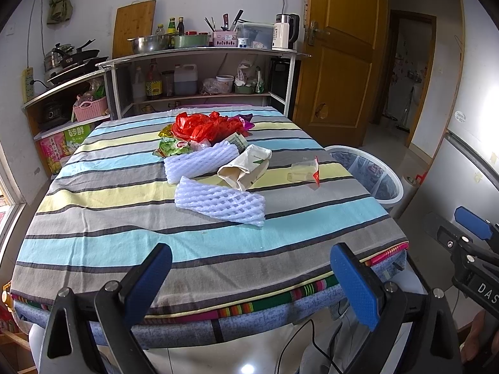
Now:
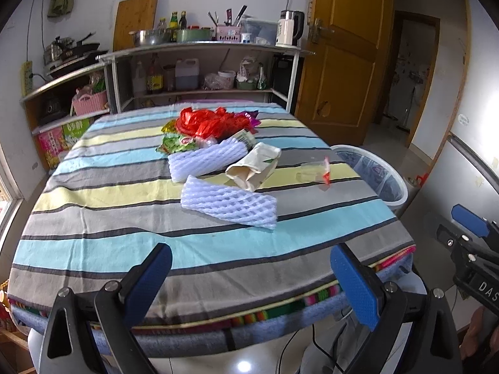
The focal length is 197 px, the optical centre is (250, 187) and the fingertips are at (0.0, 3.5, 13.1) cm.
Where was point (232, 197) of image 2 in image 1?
[222, 196]
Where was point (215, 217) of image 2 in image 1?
[206, 215]
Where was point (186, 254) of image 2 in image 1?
[178, 249]
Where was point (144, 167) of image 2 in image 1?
[142, 169]
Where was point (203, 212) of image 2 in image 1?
[195, 211]
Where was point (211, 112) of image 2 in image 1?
[205, 117]
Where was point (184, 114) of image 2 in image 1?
[179, 119]
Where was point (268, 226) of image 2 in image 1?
[256, 223]
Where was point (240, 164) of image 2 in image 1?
[230, 165]
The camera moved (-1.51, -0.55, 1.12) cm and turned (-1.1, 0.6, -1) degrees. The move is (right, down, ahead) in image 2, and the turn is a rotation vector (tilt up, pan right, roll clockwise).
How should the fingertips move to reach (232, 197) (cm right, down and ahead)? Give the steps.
Same point in image 1: (222, 196)
Lens distortion: small
Corrected for the turn = (222, 196) rotated by (1.1, -0.6, 1) degrees = (220, 192)
Parallax in x = 220 - 232 = -12 px
Pixels from centre = 220 - 250 = -30 px
Depth = (focal length * move right - pixels from centre * move ahead) / parallax = (197 * (-1.51) - (-30) * 1.12) / (-12) = (-297.47 - (-33.6)) / (-12) = -263.87 / (-12) = 22.0 cm
Right of the camera = (x - centre x) * depth / focal length = (232 - 250) * 22.0 / 197 = -2.0 cm
Down from the camera = (y - centre y) * depth / focal length = (197 - 187) * 22.0 / 197 = 1.1 cm
Offset = (right, down, depth) - fingertips = (-2.0, 1.1, 22.0) - (0.0, 3.5, 13.1) = (-2.0, -2.4, 8.9) cm
Would closing now pinch that exact spot? no
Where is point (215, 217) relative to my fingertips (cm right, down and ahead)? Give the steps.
Same point in image 1: (206, 215)
Lens distortion: small
Corrected for the turn = (206, 215) rotated by (1.1, -0.6, 1) degrees = (203, 210)
Parallax in x = 203 - 215 = -12 px
Pixels from centre = 203 - 250 = -47 px
Depth = (focal length * move right - pixels from centre * move ahead) / parallax = (197 * (-1.51) - (-47) * 1.12) / (-12) = (-297.47 - (-52.64)) / (-12) = -244.83 / (-12) = 20.4 cm
Right of the camera = (x - centre x) * depth / focal length = (215 - 250) * 20.4 / 197 = -3.6 cm
Down from the camera = (y - centre y) * depth / focal length = (217 - 187) * 20.4 / 197 = 3.1 cm
Offset = (right, down, depth) - fingertips = (-3.6, 3.1, 20.4) - (0.0, 3.5, 13.1) = (-3.6, -0.4, 7.3) cm
Would closing now pinch that exact spot? no
